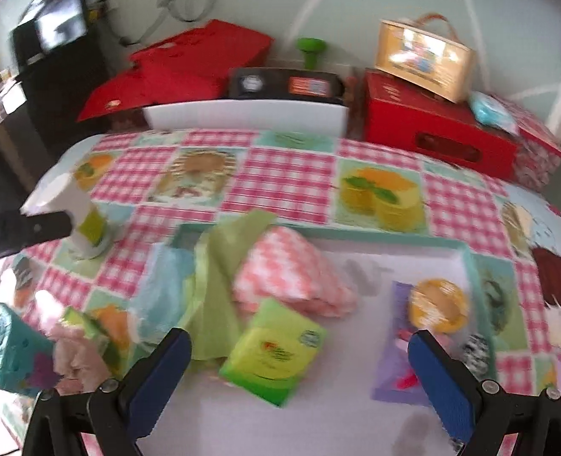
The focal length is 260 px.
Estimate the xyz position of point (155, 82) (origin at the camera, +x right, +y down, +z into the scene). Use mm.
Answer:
(-253, -298, 423)

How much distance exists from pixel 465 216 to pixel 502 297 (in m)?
0.12

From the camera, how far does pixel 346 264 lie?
0.768 feet

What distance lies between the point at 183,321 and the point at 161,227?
151mm

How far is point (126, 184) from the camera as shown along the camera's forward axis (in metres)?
0.34

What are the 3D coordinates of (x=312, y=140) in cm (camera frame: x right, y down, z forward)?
(4.5, -12.9, 36.5)

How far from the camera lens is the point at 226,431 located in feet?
0.48

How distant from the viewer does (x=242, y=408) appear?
0.522 ft

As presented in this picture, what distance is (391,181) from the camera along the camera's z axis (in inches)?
12.11

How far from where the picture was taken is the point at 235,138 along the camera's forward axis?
38.1cm

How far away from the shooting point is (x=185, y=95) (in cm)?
43.2

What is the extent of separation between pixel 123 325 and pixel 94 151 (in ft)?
1.33

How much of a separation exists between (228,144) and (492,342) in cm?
39.9

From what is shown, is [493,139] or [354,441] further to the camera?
[493,139]

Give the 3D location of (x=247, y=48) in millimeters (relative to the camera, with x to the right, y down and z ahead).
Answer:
(-77, -394, 470)

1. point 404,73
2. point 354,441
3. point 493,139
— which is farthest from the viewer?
point 404,73

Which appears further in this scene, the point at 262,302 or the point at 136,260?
the point at 136,260

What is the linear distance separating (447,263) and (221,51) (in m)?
0.55

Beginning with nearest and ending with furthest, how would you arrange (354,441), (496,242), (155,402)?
(155,402) < (354,441) < (496,242)

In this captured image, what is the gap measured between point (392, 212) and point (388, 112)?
0.752ft

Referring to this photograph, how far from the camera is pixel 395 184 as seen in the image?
304mm

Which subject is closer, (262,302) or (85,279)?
(262,302)

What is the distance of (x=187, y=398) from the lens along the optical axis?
0.536 ft
